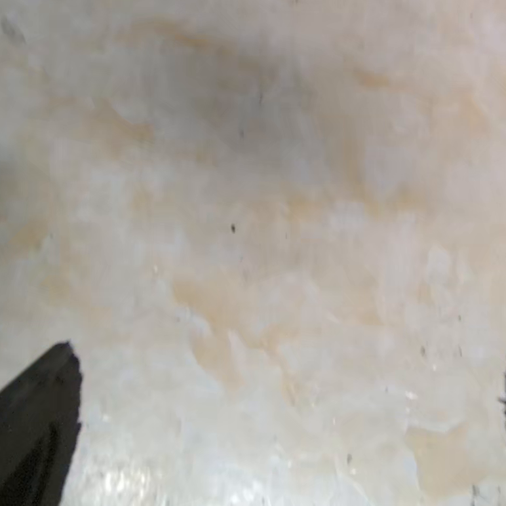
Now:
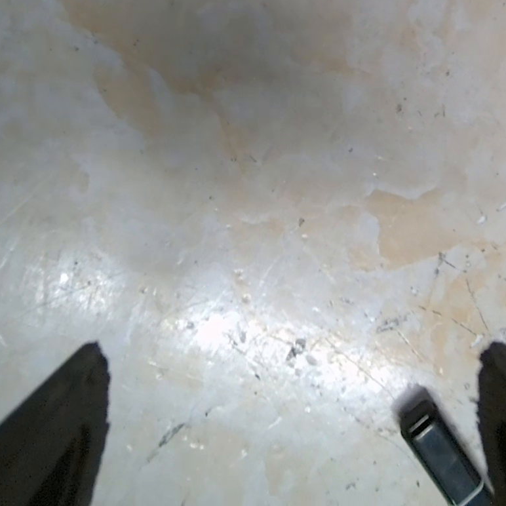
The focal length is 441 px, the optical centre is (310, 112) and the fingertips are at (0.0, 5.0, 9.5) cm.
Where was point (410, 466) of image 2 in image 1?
out of view
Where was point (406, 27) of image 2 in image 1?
[422, 283]
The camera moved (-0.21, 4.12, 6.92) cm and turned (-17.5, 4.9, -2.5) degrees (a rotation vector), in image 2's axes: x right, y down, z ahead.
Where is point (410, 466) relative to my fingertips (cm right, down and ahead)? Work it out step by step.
In image 1: out of view, so can't triangulate
Depth by eye: about 17.9 cm
Right of the camera: about 4.1 cm
Down from the camera: about 13.5 cm
Offset = (right, down, depth) - fingertips = (4.1, 13.5, 17.9) - (0.0, 5.0, 9.5) = (4.1, 8.5, 8.4) cm
Would the fingertips close on that exact spot? no
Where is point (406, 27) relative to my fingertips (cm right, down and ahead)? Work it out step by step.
In image 1: (422, 283)
Lens distortion: small, but non-square pixels can throw off triangulation
Depth by eye: about 16.5 cm
Right of the camera: about 3.6 cm
Down from the camera: about -3.0 cm
Offset = (right, down, depth) - fingertips = (3.6, -3.0, 16.5) - (0.0, 5.0, 9.5) = (3.6, -8.0, 7.0) cm
Would the fingertips close on that exact spot? no
